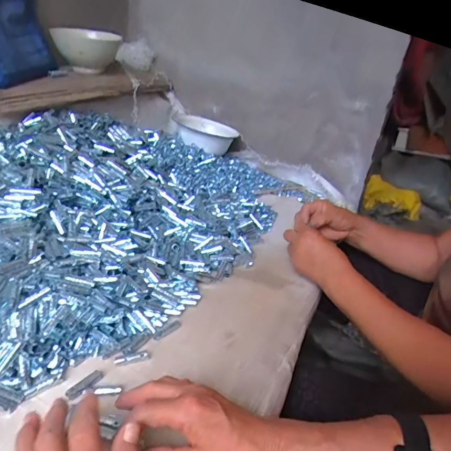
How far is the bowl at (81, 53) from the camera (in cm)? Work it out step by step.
Edge pixels: (49, 32), (122, 40)
Physical span ≈ 16.0 cm
Span in the image = √((122 − 49)² + (40 − 32)²) = 73 px
Focal length ≈ 380 px
Distance = focal length × physical span / span in the image = 380 × 16.0 / 73 = 83.3 cm
